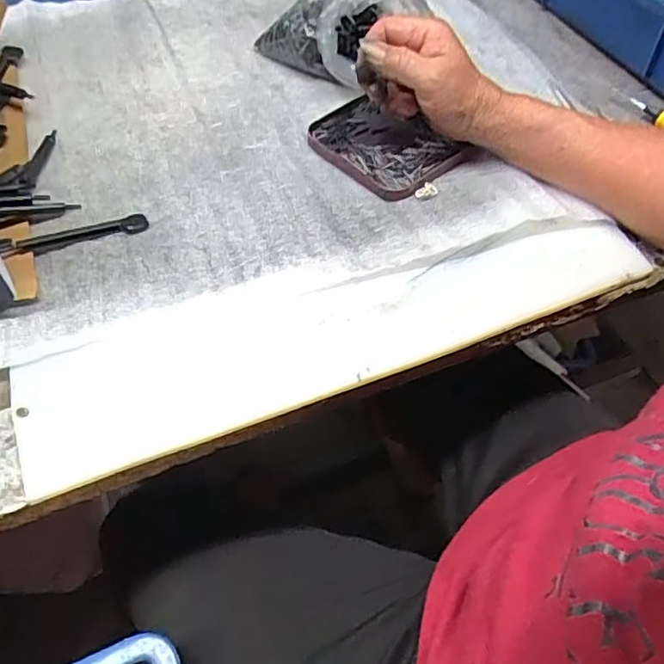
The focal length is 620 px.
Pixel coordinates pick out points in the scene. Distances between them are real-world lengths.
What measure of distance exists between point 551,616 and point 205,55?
19.51 inches

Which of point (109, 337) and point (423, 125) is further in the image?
point (423, 125)

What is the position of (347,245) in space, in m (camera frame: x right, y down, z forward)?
(0.010, -0.058, 0.414)

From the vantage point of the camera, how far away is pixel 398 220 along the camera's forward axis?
0.433 metres

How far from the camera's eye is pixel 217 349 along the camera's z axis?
364 millimetres

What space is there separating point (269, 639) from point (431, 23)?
415mm

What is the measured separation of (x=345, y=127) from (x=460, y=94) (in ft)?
0.352

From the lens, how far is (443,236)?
414 mm

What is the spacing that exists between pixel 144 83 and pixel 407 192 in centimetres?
24.2

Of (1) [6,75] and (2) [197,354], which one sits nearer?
(2) [197,354]

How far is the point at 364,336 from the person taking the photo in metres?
0.372

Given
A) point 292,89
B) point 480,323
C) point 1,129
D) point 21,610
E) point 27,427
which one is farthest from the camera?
point 21,610

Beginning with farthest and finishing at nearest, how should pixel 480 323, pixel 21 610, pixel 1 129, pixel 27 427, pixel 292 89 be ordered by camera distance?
pixel 21 610
pixel 292 89
pixel 1 129
pixel 480 323
pixel 27 427

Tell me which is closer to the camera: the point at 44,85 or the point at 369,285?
the point at 369,285

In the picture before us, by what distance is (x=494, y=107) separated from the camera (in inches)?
17.04

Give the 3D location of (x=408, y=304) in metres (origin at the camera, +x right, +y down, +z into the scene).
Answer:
(0.048, -0.017, 0.393)

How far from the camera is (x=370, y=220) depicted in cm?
43.4

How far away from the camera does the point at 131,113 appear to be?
48.7 centimetres

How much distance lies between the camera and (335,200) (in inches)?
17.54

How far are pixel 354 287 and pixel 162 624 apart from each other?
245 mm

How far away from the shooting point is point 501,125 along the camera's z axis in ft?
1.424

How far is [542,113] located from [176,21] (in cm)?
35.1

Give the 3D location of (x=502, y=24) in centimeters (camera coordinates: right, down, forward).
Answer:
(16.6, -29.9, 60.0)
